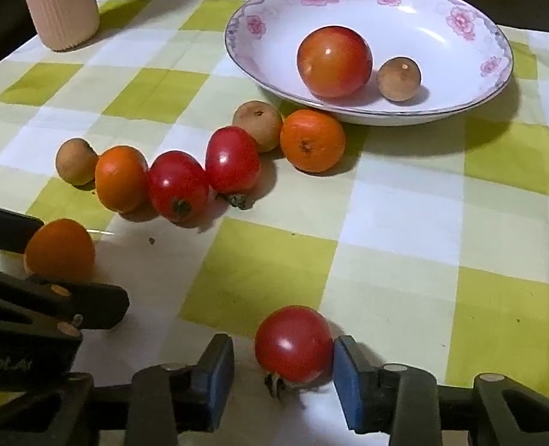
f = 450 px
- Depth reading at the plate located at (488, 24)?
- 265 millimetres
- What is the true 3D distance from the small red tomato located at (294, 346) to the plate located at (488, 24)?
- 263 millimetres
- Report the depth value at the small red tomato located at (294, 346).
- 137 millimetres
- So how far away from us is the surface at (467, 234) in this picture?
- 203 millimetres
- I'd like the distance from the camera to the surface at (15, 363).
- 95 millimetres
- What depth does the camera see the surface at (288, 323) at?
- 141 millimetres
